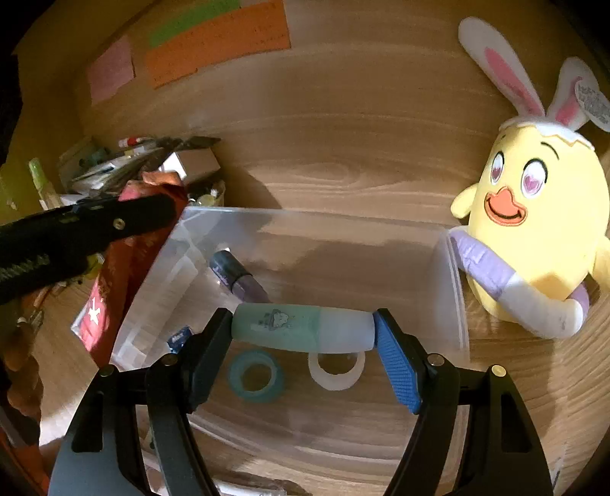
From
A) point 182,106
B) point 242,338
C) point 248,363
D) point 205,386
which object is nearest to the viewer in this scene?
point 205,386

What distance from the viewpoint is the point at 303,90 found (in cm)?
20.3

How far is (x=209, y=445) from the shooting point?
12.2 centimetres

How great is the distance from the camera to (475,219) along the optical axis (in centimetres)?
16.1

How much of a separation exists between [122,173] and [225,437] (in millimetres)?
289

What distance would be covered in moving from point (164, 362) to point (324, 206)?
0.858 ft

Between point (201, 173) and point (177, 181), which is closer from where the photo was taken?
point (177, 181)

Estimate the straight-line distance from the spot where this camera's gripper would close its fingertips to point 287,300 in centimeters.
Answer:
8.7

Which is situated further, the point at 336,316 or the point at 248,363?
the point at 248,363

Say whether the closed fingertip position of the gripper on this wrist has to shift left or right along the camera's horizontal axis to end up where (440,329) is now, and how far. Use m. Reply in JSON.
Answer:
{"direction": "right", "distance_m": 0.089}

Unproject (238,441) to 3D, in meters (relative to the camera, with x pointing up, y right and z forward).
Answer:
(-0.135, -0.045, 0.125)

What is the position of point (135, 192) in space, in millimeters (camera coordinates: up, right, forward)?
(36, -98, 112)

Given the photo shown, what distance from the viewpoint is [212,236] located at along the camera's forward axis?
0.758 ft

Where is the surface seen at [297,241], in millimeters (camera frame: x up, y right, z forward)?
(10, -3, 201)

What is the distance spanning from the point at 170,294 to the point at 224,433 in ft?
0.491

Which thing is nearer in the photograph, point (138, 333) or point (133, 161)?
point (138, 333)

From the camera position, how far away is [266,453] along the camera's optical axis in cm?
11.8

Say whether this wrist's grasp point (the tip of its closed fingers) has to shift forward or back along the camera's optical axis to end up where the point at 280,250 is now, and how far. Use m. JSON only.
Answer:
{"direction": "forward", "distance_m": 0.086}

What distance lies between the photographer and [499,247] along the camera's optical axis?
0.124 metres

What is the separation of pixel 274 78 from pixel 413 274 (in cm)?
24.1

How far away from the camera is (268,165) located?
0.911ft

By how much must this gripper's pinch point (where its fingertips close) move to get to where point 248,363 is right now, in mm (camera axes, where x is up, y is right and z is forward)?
(-43, -39, 26)

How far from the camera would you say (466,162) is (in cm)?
20.0

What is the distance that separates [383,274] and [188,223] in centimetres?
20.0

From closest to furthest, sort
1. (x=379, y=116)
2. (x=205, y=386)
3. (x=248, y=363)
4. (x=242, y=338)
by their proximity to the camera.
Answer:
(x=205, y=386) → (x=242, y=338) → (x=248, y=363) → (x=379, y=116)

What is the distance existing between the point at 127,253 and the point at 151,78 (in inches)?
11.09

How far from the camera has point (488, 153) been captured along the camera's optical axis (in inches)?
7.08
